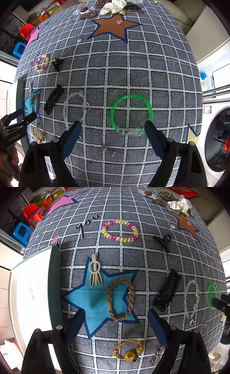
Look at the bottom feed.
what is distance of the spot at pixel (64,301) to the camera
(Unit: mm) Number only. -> 132
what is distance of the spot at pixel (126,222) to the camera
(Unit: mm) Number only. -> 151
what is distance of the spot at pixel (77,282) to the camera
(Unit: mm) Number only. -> 137
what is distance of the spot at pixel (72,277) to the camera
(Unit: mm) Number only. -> 138
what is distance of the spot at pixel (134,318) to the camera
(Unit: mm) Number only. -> 129
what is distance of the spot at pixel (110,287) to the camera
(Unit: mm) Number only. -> 133
